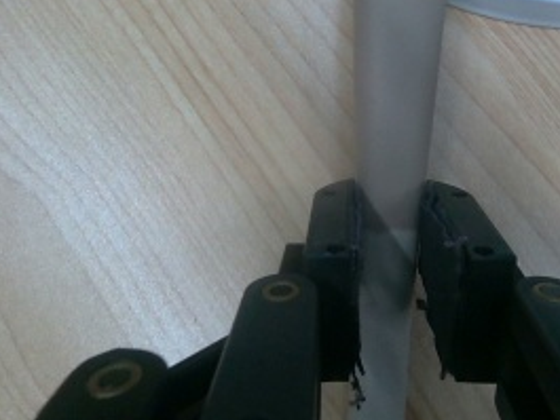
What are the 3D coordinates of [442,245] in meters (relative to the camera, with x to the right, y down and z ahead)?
(0.029, 0.006, 0.079)

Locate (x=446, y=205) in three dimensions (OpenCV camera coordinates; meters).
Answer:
(0.032, -0.001, 0.085)

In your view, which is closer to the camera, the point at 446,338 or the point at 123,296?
the point at 446,338

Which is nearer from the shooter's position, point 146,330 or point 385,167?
point 385,167

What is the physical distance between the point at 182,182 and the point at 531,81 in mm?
100

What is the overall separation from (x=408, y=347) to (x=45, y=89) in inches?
4.39

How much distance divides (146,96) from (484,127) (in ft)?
0.30

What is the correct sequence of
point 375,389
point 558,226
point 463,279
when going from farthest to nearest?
point 558,226 > point 375,389 > point 463,279

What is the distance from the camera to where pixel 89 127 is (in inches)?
4.97

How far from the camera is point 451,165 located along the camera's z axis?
119 millimetres

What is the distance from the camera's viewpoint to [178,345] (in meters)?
0.12

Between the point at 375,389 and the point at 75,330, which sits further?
the point at 75,330

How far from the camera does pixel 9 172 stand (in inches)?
4.95

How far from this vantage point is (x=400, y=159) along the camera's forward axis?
82 mm

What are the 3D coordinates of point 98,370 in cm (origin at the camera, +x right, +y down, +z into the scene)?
(-2.3, 2.1, 6.3)

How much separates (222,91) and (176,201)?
32 mm

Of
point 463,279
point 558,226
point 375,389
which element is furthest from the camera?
point 558,226

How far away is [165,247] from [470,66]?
9.6cm

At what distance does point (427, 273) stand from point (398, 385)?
25 millimetres

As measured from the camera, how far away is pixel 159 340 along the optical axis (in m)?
0.12

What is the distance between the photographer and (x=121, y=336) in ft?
0.39

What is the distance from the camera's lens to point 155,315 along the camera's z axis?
119 millimetres

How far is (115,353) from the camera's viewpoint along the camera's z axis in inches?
2.58
